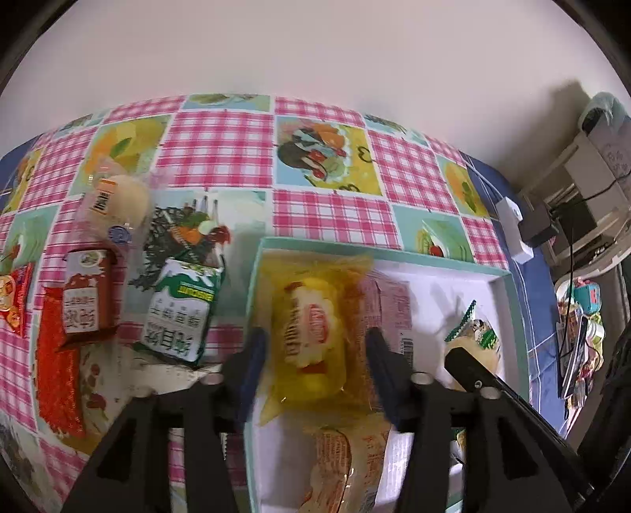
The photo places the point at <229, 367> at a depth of 8.2 centimetres.
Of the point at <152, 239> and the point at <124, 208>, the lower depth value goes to the point at <124, 208>.
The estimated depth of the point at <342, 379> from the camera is 12.1 centimetres.
